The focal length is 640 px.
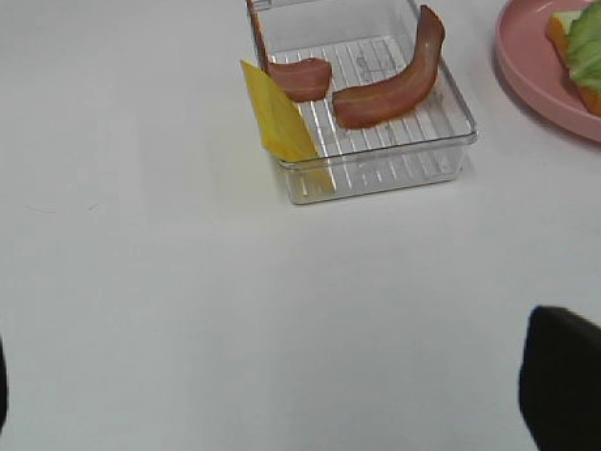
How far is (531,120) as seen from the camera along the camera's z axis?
19.58 inches

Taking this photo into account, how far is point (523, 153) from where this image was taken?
47.8 centimetres

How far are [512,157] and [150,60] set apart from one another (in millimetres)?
314

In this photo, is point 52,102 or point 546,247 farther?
point 52,102

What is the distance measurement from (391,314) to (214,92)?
0.808ft

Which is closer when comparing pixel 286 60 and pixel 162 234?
pixel 162 234

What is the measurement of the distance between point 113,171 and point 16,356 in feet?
0.503

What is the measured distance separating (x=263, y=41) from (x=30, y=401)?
1.020 ft

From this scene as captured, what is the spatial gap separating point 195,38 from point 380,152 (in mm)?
244

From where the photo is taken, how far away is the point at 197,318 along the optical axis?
406 millimetres

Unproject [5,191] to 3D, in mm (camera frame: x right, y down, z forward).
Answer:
(-222, -25, 476)

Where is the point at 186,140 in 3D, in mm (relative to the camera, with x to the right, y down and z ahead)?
(-90, -67, 500)

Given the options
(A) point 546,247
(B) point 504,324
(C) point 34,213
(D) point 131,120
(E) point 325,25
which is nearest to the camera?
(B) point 504,324

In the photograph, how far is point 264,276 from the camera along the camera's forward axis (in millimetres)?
423

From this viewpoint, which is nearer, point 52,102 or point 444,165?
point 444,165

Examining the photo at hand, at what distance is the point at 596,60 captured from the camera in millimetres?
486

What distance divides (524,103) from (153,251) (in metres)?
0.304

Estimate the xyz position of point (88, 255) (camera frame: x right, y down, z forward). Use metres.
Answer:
(-0.146, 0.021, 0.438)

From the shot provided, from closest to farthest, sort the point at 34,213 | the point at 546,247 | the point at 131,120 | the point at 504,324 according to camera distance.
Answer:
the point at 504,324, the point at 546,247, the point at 34,213, the point at 131,120

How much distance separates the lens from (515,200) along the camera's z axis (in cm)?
45.3

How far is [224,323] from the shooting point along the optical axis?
40.4 centimetres

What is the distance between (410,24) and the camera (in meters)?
0.520

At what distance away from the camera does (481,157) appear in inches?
18.79
